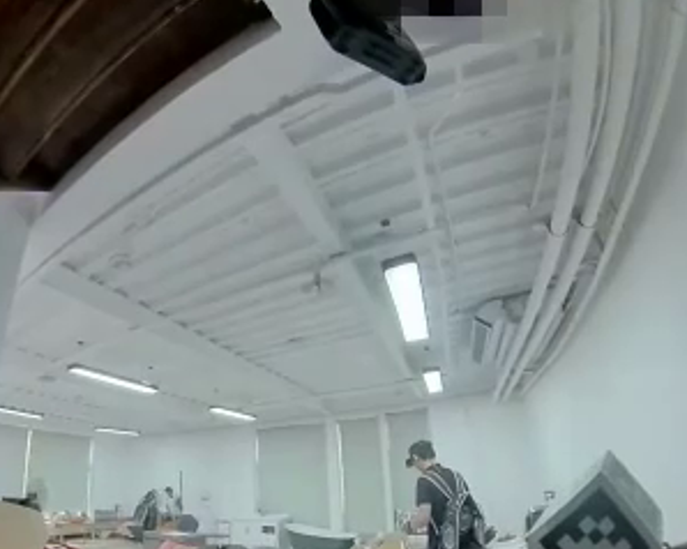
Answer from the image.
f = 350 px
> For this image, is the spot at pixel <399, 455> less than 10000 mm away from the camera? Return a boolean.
true
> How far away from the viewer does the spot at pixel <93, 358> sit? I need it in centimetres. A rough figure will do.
310 cm
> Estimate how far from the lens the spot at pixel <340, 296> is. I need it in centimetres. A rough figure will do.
289 cm
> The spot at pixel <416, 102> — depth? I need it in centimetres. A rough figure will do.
157 cm
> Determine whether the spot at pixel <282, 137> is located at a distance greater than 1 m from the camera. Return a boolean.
true
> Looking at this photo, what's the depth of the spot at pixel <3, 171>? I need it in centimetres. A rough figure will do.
102 cm
